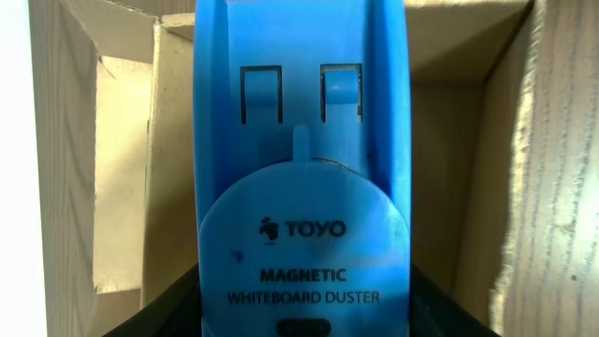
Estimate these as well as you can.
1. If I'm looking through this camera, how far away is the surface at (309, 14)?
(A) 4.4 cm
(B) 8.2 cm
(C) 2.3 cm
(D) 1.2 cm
(B) 8.2 cm
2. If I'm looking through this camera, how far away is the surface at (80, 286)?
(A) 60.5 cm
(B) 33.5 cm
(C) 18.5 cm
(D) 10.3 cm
(B) 33.5 cm
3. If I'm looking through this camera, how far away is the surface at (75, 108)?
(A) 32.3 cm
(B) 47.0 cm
(A) 32.3 cm
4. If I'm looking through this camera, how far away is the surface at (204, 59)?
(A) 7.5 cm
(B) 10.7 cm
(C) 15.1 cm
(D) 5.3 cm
(A) 7.5 cm
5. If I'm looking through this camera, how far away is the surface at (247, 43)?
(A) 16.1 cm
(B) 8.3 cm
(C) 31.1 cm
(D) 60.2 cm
(B) 8.3 cm
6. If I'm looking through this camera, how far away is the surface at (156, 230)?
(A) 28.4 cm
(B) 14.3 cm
(B) 14.3 cm
